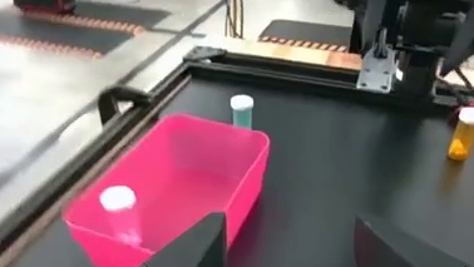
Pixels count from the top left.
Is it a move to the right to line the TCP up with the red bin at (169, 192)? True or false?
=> false
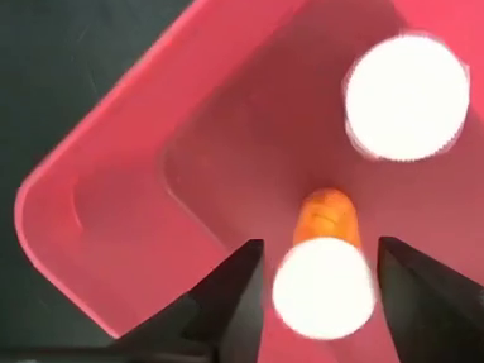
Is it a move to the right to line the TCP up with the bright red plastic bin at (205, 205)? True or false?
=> false
